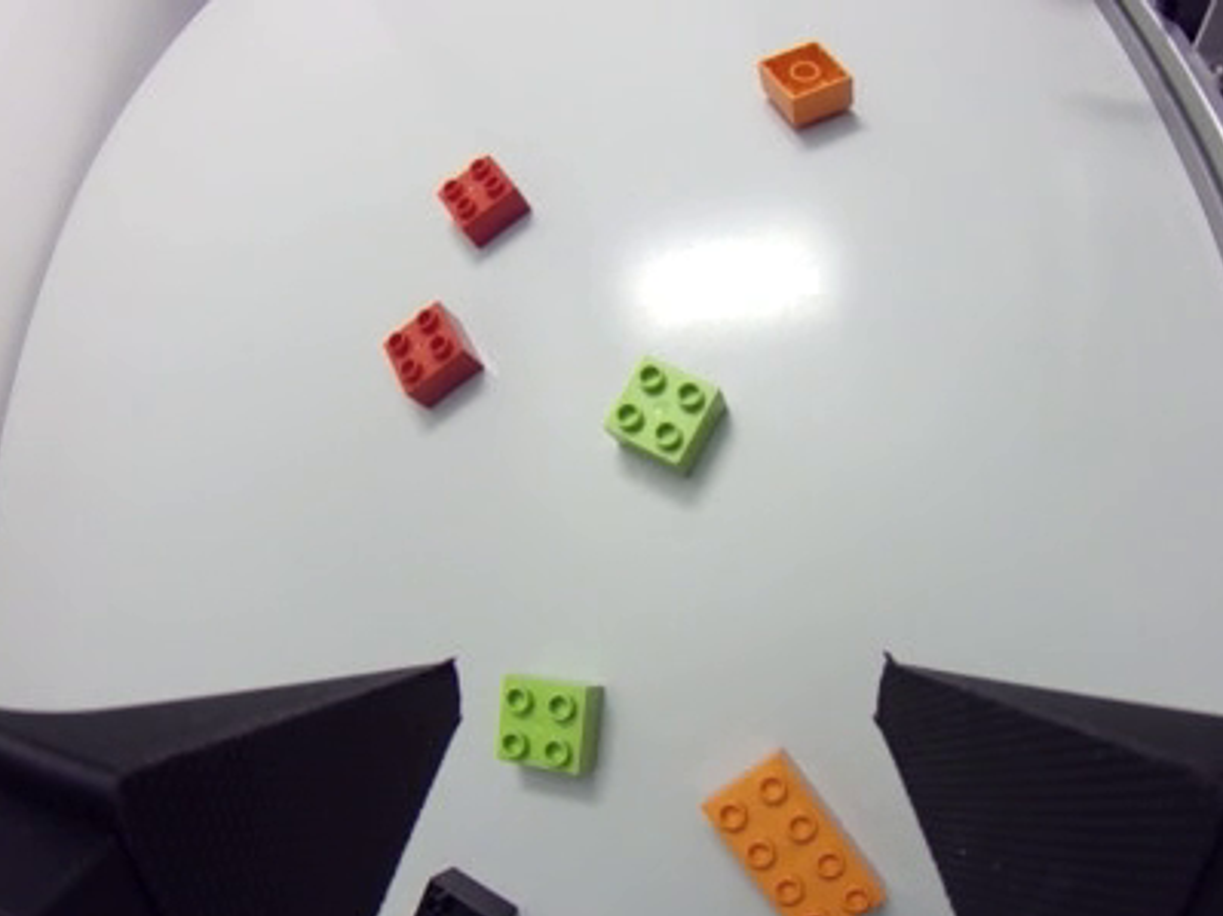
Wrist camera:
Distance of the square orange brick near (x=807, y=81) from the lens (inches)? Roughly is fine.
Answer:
10 in
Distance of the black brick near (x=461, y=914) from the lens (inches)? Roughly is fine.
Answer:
9 in
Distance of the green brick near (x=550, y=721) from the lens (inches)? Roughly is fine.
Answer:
9 in
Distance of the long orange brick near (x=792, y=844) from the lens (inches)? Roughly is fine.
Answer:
8 in
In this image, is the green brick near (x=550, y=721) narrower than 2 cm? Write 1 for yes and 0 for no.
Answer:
0
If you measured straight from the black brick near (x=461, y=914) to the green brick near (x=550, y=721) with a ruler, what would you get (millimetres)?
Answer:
88 mm
